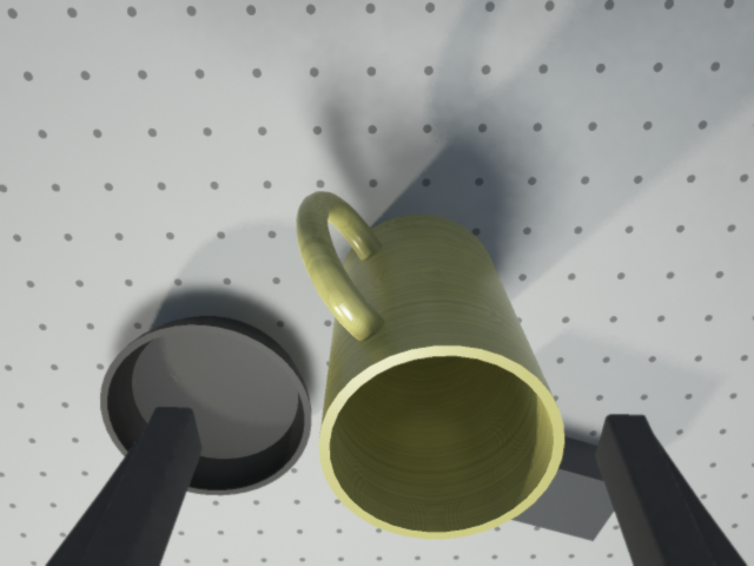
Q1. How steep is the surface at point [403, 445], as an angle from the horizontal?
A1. 90°.

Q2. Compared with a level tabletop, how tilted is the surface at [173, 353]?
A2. 0°.

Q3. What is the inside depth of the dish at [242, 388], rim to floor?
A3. 0.7in.

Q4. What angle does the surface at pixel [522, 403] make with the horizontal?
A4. 90°.

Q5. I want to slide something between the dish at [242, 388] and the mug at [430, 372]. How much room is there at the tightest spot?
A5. 1.0in.

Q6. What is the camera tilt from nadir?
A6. 25°.

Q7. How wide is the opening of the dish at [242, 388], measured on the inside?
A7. 3.5in.

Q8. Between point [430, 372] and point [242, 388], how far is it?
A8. 3.5in.

